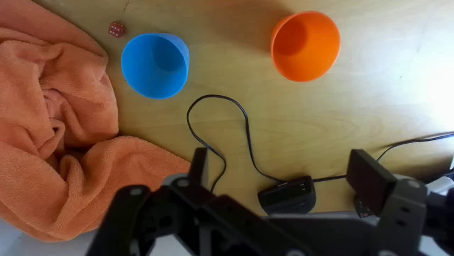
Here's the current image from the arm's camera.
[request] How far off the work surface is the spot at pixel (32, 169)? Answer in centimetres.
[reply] 11.7 cm
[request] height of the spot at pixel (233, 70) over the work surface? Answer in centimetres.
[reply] 0.0 cm
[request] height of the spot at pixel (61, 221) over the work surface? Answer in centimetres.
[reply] 14.6 cm
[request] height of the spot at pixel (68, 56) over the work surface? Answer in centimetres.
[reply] 3.0 cm
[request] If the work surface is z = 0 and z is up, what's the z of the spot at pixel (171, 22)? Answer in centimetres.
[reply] 0.0 cm
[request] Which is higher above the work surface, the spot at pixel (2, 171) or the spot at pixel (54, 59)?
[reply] The spot at pixel (2, 171)
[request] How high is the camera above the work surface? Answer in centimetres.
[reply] 38.2 cm
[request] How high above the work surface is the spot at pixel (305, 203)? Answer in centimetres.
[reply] 3.9 cm
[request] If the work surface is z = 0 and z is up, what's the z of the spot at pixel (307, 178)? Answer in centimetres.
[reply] 1.6 cm
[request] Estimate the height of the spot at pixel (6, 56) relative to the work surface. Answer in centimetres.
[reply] 6.6 cm
